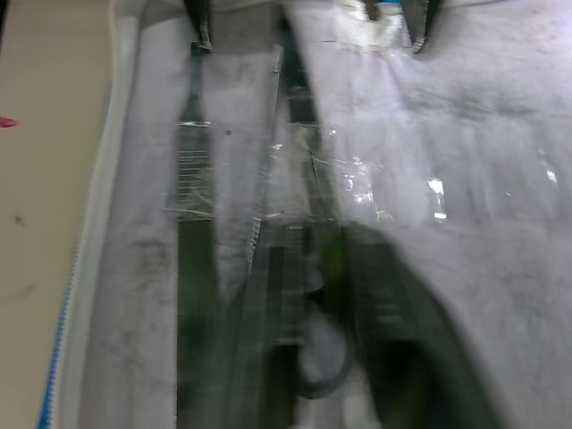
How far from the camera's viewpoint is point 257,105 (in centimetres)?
11.9

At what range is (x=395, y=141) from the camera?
11.4cm

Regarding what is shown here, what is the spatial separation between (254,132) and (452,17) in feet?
0.29

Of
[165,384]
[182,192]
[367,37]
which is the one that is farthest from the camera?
[367,37]

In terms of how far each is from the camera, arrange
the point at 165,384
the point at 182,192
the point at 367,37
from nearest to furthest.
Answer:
the point at 165,384 < the point at 182,192 < the point at 367,37

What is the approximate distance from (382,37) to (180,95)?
2.97 inches

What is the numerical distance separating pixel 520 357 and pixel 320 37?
4.62 inches

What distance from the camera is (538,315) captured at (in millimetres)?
90

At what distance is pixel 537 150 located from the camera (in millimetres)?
110

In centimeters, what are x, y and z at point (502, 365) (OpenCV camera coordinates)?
(5.4, 3.8, 8.4)

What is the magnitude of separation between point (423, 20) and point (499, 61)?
3.1 cm

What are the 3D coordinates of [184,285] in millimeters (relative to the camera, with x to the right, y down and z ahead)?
(-27, 20, 93)

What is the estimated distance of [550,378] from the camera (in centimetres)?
8.4

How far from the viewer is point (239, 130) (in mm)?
116

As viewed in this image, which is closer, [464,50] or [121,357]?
[121,357]

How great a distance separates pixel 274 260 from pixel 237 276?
1.6 centimetres

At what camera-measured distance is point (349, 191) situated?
0.344ft

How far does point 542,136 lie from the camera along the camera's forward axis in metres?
0.11

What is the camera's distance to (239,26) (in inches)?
5.04

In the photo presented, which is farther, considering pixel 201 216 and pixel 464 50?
pixel 464 50

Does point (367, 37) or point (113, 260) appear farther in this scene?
point (367, 37)

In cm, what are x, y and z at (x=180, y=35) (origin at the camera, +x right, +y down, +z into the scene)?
(-3.8, -6.5, 12.7)

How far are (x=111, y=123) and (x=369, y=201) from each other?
0.287ft
